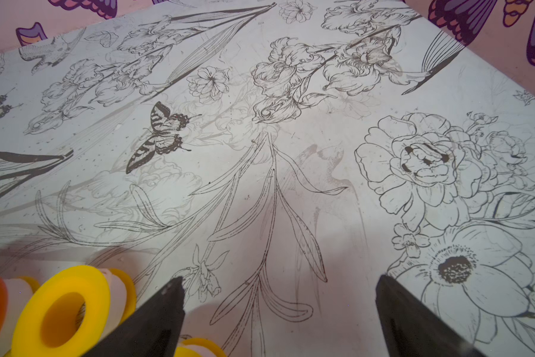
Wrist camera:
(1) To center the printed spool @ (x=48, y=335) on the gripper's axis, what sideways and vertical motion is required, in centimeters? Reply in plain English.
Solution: The alignment correction needed for the printed spool @ (x=48, y=335) in the gripper frame is 14.7 centimeters to the left and 5.3 centimeters down.
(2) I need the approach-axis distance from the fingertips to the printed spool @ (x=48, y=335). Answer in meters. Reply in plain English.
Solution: To be level with the printed spool @ (x=48, y=335), the gripper must still advance 0.007 meters.
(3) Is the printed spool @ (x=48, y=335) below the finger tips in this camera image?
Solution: Yes.
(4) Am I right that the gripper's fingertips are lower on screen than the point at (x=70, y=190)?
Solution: Yes.
